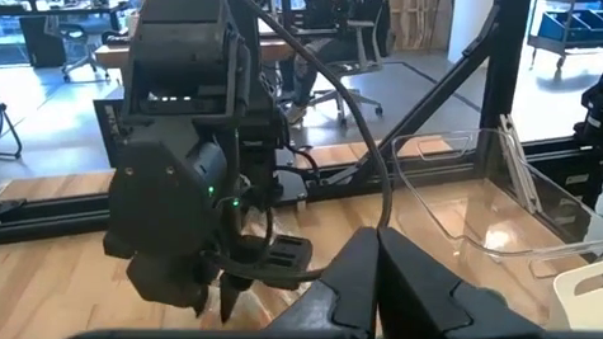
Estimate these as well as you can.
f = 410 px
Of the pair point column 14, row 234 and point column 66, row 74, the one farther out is point column 66, row 74.
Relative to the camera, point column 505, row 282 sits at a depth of 431 mm.
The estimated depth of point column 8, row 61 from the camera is 4028 mm.
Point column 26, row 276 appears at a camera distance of 499 mm.
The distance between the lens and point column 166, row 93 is 304 mm.
